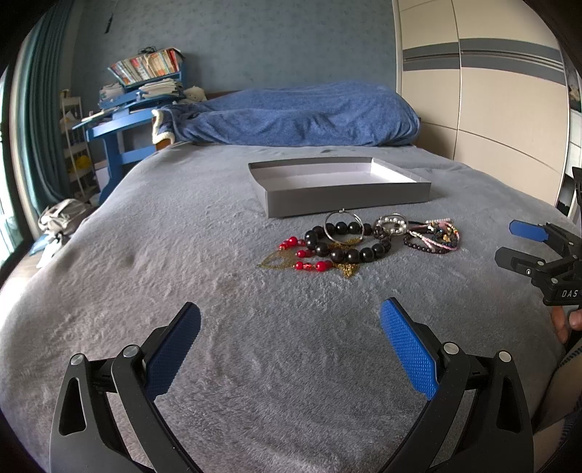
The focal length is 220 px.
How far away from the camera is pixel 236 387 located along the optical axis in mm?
101

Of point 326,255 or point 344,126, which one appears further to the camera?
point 344,126

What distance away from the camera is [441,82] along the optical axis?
1114 mm

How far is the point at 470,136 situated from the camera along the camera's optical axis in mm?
1041

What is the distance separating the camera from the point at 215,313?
15.1cm

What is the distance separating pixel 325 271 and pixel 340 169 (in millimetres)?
337

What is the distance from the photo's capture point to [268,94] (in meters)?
1.091

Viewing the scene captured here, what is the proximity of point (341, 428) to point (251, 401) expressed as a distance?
0.048m

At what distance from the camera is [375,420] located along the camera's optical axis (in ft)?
0.261

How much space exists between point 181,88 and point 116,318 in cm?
163.7

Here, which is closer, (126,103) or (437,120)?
(126,103)

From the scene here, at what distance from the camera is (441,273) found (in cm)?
18.0

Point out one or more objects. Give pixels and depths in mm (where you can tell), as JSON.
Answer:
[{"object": "pearl ring bracelet", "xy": [391, 223]}, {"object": "silver hoop", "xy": [343, 226]}, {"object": "wardrobe", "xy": [490, 90]}, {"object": "shallow grey box", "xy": [345, 195], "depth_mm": 286}, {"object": "black bead bracelet", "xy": [343, 254]}, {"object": "rumpled blue duvet", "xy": [309, 116], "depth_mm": 976}]

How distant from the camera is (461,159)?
3.894 feet

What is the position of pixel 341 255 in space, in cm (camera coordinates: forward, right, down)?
(19.9, 4.5, 1.4)

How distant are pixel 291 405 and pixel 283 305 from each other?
3.05 inches

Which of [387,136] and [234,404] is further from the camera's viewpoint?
[387,136]

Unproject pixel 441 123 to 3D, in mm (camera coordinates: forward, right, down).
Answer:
(1282, 1178, -917)
